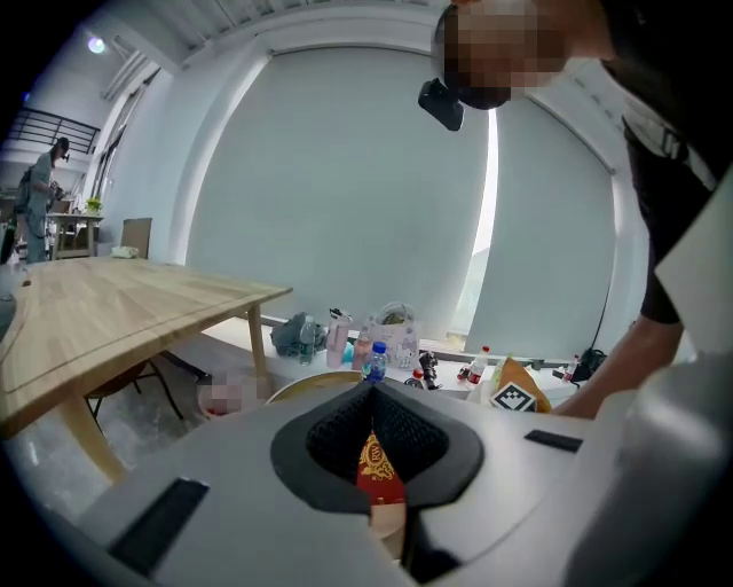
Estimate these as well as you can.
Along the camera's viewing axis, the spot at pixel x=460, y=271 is 35.2 inches out.
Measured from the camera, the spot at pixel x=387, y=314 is 37.0 inches away.
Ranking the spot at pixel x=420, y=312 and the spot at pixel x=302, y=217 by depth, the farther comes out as the spot at pixel x=420, y=312.
